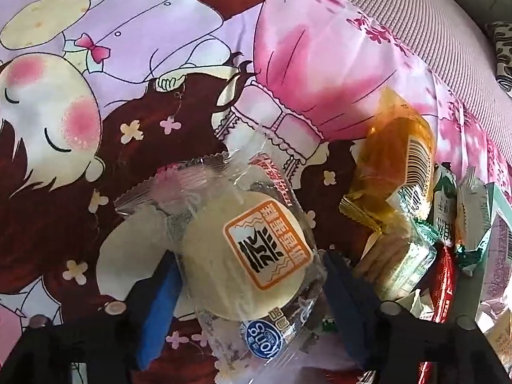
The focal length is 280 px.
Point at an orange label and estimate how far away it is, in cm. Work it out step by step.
Pixel: (262, 237)
Opposite edges: (247, 211), (287, 276)
Size in pixels = sqrt((287 - 247)**2 + (276 - 211)**2) = 76 px
Real size ~ 2.7 cm
Distance from the camera = focal length * real size / size in pixels = 280 * 2.7 / 76 = 9.9 cm
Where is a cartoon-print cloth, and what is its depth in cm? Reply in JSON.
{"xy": [134, 46], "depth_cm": 14.1}
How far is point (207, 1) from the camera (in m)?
0.17
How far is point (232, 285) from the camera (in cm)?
9.3
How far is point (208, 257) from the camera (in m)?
0.10
